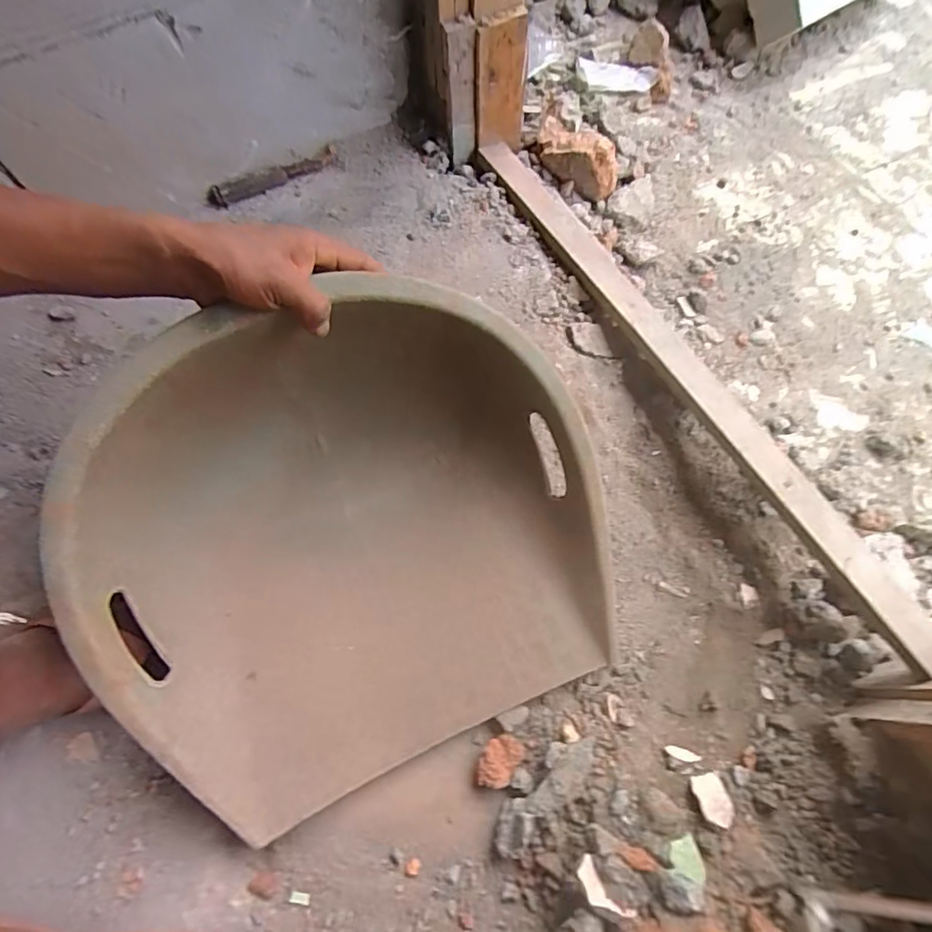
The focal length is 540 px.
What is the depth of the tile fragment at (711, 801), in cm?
45.4
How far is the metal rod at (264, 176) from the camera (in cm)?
69.2
